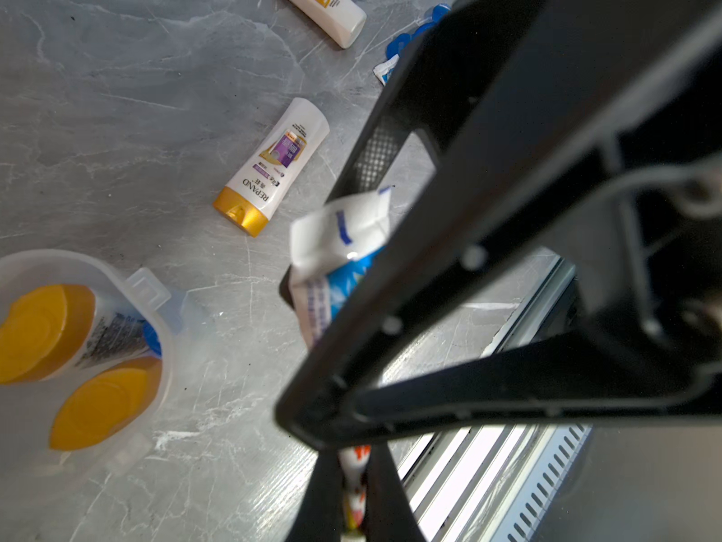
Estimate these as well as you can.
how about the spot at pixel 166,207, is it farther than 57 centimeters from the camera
no
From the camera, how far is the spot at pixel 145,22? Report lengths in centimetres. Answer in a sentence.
I'd say 25.6 centimeters.
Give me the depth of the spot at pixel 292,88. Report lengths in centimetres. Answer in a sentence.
It's about 28.7 centimeters away.
